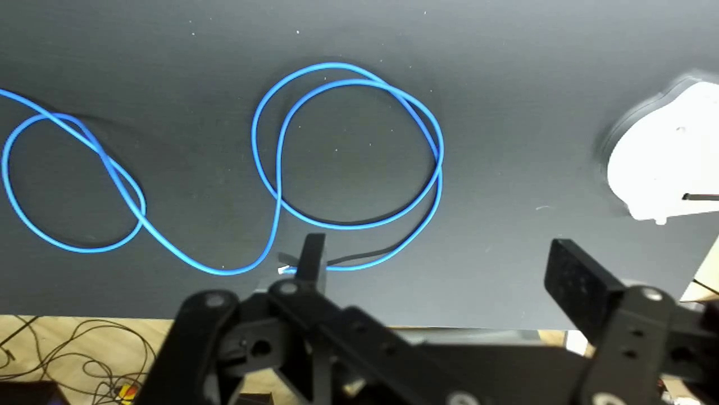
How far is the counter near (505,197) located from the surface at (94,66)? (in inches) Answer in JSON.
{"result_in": 22.1}
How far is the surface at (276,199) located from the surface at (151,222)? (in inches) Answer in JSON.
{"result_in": 7.8}
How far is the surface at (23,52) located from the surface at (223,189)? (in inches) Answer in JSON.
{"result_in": 10.9}
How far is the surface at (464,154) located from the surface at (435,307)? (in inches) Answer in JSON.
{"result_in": 11.5}
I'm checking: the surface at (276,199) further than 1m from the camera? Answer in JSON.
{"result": false}
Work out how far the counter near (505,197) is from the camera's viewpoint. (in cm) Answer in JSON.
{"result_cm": 59.1}
